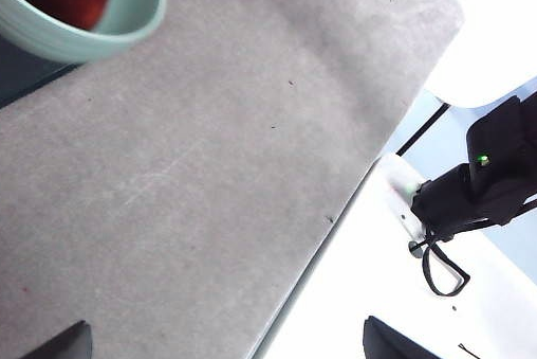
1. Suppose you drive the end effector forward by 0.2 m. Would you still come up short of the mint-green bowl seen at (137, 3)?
yes
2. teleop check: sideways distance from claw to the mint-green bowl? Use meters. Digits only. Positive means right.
-0.068
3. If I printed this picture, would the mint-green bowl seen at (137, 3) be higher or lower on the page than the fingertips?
higher
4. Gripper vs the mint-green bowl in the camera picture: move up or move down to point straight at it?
up
